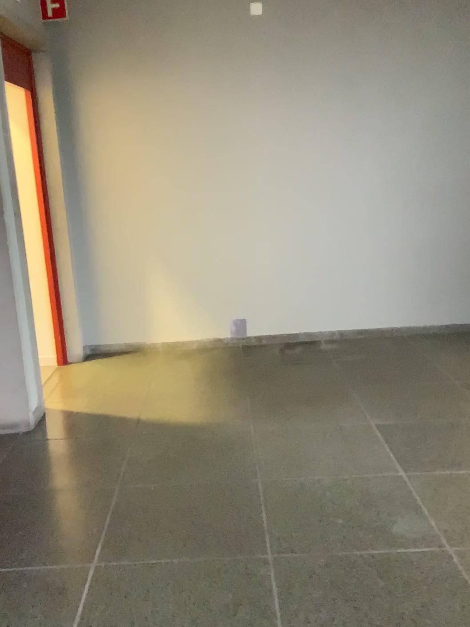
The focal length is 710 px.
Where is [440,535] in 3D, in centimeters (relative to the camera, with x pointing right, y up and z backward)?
(81, -88, -278)

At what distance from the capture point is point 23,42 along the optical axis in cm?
488

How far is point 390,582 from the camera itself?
98.3 inches

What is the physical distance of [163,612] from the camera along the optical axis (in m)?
2.37

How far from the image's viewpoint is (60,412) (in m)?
4.38

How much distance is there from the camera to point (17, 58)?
4.84 metres

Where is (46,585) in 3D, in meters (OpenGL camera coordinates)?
(-0.69, -1.00, -2.55)

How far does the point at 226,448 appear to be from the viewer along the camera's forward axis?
375cm

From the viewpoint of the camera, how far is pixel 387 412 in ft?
13.7

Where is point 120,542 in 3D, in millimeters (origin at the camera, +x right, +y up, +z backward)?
(-467, -932, -2837)

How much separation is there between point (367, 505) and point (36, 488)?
1.56 meters

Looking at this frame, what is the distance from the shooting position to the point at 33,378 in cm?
426

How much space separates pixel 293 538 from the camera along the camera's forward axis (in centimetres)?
281
